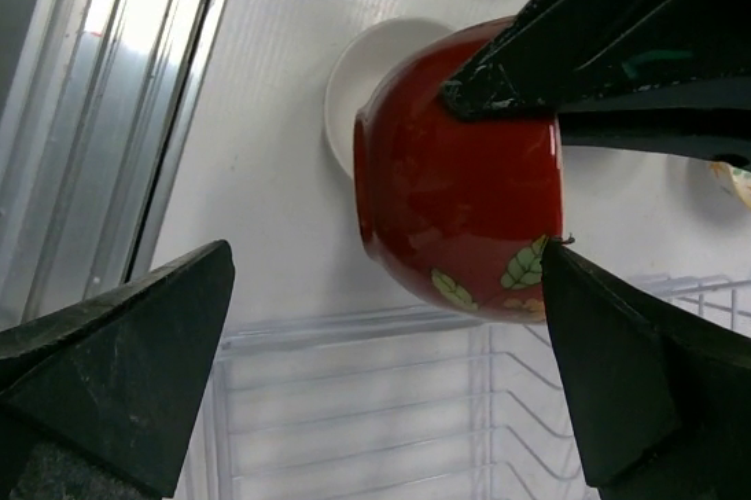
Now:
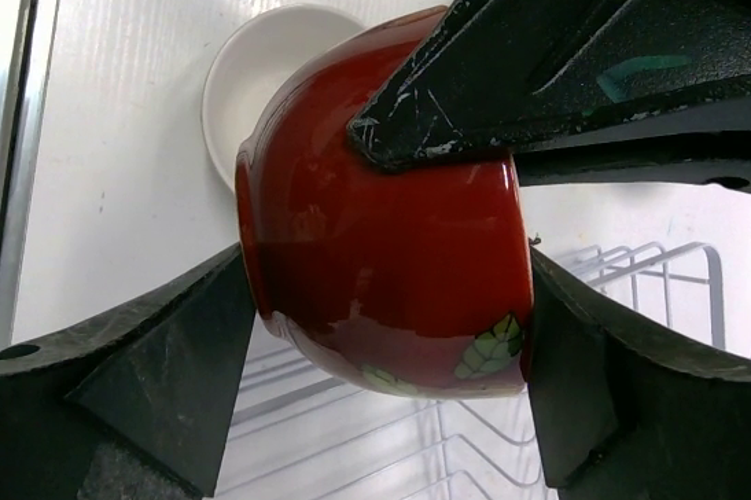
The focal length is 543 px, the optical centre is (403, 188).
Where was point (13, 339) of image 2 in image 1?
[154, 261]
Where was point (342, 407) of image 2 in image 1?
[403, 376]
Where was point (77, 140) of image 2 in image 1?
[224, 110]
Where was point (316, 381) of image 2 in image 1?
[384, 347]
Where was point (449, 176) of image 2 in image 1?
[506, 132]
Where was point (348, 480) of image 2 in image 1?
[399, 444]
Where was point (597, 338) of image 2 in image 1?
on the gripper
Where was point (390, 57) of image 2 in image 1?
[477, 49]
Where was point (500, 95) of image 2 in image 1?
[549, 78]
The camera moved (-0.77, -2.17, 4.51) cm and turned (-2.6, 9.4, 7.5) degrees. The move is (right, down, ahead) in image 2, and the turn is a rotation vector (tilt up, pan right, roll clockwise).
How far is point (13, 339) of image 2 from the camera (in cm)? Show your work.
Match in image 1: (154, 261)
Lens distortion: small
Without the rotation = (154, 261) rotated by (2.6, -9.4, -7.5) degrees = (50, 283)
Parallax in y = 283 - 339 = -56 px
Pixels from centre = 283 - 188 = 95 px
Depth = (focal length · move down - pixels from centre · move ahead) / parallax = (543 · (-2.17) - 95 · 4.51) / (-56) = (-1178.31 - 428.45) / (-56) = -1606.76 / (-56) = 28.7 cm
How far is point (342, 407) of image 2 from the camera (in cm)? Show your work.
Match in image 1: (403, 376)
Lens distortion: small
Without the rotation = (403, 376) rotated by (2.6, -9.4, -7.5) degrees = (337, 355)
Parallax in y = 355 - 407 = -52 px
Pixels from centre = 355 - 188 = 167 px
Depth = (focal length · move down - pixels from centre · move ahead) / parallax = (543 · (-2.17) - 167 · 4.51) / (-52) = (-1178.31 - 753.17) / (-52) = -1931.48 / (-52) = 37.1 cm
